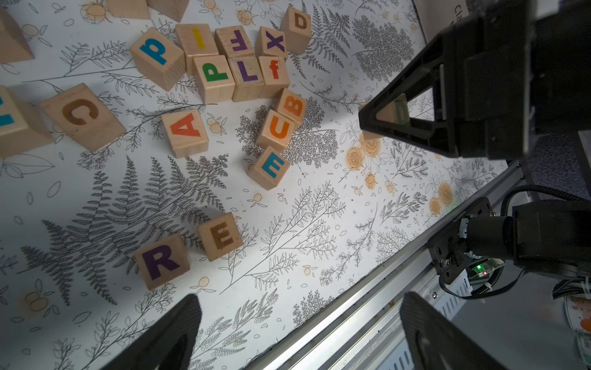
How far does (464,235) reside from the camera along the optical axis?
34.7 cm

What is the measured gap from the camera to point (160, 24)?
20.7 cm

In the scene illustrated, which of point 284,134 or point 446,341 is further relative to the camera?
point 284,134

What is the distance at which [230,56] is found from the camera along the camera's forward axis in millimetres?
204

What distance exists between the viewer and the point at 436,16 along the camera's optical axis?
0.394 meters

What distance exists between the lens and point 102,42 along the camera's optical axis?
184 millimetres

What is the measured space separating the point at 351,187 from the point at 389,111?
128 mm

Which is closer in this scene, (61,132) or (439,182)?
(61,132)

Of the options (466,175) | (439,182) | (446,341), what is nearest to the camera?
(446,341)

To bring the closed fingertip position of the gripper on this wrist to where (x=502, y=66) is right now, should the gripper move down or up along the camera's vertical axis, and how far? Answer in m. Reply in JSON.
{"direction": "up", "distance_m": 0.100}

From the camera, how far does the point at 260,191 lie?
0.227 metres

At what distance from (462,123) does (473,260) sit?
342 millimetres

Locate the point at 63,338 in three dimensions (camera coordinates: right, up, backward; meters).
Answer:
(-0.169, -0.104, -0.149)

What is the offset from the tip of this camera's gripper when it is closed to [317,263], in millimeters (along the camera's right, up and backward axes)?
(22, -37, -148)

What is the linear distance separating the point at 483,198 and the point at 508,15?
43.5 centimetres

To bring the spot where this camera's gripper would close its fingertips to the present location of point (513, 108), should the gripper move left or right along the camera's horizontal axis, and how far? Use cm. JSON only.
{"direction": "right", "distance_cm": 9.7}

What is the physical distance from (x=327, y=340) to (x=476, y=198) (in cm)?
39.5

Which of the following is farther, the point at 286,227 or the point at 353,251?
the point at 353,251

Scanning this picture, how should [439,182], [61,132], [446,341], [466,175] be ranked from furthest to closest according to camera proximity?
1. [466,175]
2. [439,182]
3. [61,132]
4. [446,341]

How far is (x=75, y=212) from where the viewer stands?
16.1cm

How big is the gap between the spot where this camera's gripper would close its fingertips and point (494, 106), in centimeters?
12.4

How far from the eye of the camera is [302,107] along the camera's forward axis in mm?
230

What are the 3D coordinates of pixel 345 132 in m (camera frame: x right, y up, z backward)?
(0.066, 0.068, -0.291)

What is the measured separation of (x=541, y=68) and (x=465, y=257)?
1.125 ft

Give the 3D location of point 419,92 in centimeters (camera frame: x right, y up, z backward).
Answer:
(9.2, 6.5, -15.9)

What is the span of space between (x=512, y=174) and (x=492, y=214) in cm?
18.1

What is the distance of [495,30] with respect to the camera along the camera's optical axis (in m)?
0.093
